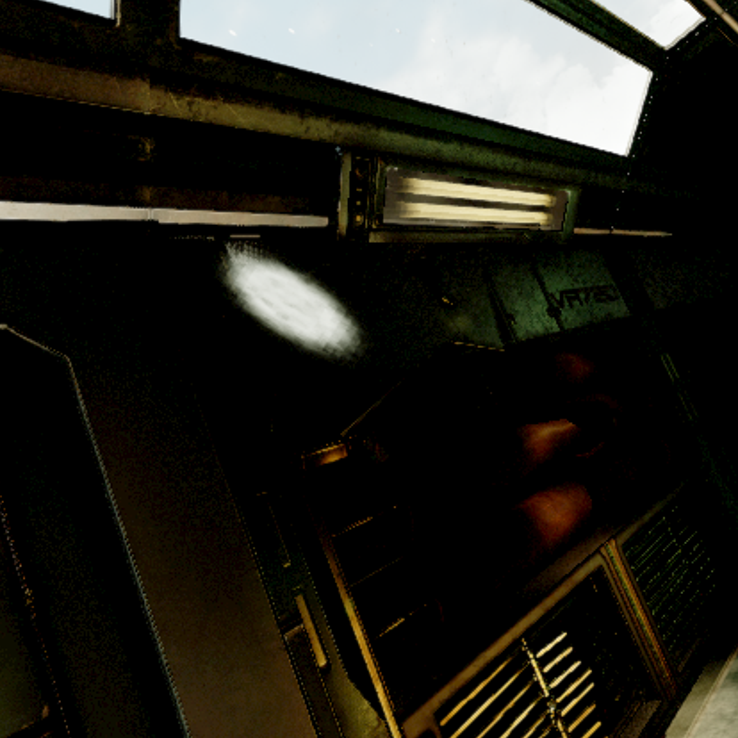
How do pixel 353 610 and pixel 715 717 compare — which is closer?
pixel 353 610

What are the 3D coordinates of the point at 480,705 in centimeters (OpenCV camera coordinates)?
(46, 135, 224)

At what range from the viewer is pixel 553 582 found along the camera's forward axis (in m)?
2.58

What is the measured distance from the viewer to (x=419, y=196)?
112 inches

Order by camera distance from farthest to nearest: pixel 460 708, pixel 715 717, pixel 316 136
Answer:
pixel 715 717, pixel 316 136, pixel 460 708

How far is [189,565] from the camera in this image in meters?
1.62

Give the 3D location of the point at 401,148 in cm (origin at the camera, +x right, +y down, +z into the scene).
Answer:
(17, -102, 266)

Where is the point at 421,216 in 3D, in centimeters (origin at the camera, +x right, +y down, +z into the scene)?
(28, -76, 284)

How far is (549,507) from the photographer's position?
281cm

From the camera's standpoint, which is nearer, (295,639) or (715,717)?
(295,639)

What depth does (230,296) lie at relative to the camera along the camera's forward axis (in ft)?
6.97

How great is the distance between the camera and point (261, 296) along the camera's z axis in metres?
2.18

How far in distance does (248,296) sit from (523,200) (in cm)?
198

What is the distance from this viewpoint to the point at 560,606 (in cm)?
272

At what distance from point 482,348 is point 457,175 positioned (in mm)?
885

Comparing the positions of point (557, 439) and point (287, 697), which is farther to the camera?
point (557, 439)

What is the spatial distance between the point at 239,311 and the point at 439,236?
4.11 feet

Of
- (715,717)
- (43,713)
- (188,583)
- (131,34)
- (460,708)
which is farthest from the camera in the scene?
(715,717)

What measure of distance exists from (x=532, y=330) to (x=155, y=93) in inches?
86.9

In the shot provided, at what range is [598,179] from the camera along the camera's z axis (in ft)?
13.0

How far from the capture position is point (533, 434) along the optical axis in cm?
289

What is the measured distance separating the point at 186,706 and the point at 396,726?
74 cm

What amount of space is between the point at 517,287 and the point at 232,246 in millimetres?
1754
